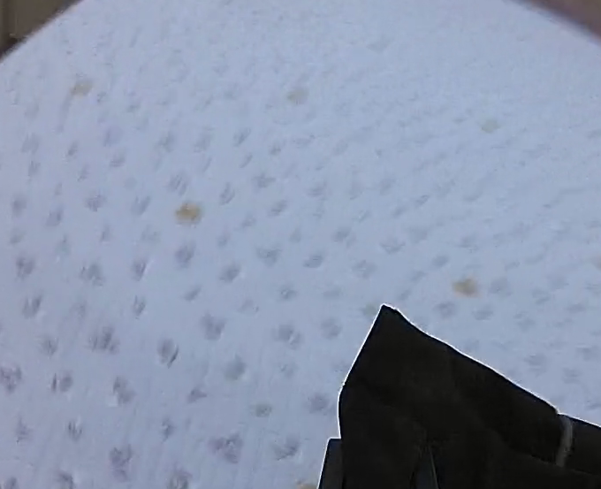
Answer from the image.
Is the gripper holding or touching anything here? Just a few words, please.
Nothing that I can see
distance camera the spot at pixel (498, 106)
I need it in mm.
707 millimeters.
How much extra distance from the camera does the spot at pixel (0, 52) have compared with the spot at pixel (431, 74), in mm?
767 millimeters.
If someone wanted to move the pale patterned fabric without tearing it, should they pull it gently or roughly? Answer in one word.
Gently
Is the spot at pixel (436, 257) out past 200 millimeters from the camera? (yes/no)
Yes.
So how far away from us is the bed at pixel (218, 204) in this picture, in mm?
434 millimeters.
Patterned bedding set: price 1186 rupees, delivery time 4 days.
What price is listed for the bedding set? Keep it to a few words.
1186 rupees
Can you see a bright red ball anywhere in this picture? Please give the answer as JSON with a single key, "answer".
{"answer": "no"}
